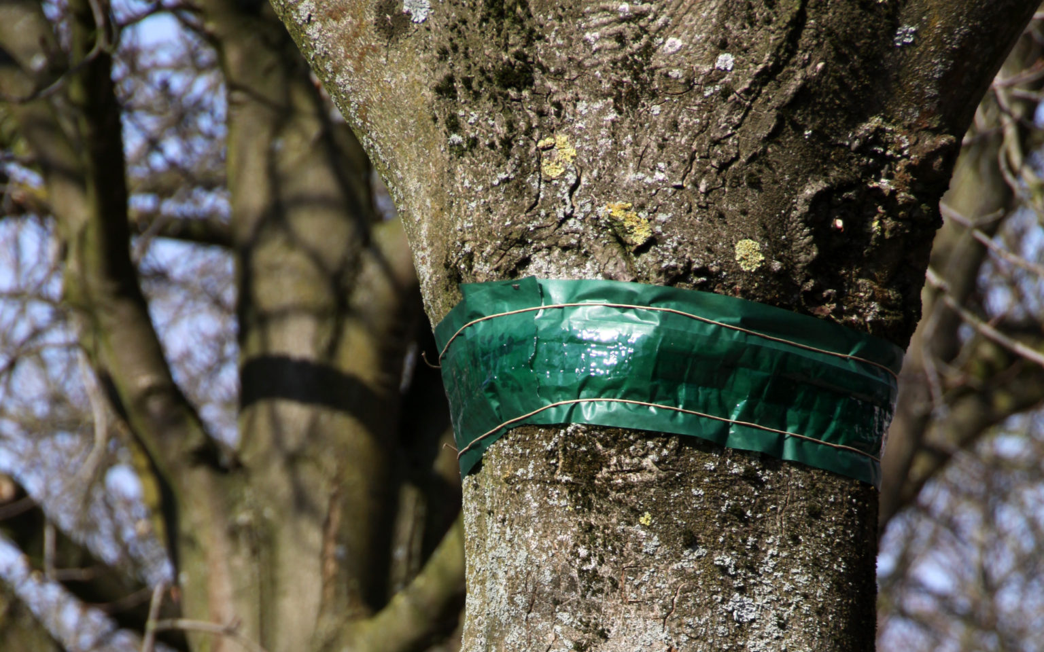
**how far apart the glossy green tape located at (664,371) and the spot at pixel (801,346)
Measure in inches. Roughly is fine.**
4 in

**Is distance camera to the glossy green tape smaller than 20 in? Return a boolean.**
false

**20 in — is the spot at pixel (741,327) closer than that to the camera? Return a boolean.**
false

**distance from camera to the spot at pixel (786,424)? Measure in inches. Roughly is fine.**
36 in

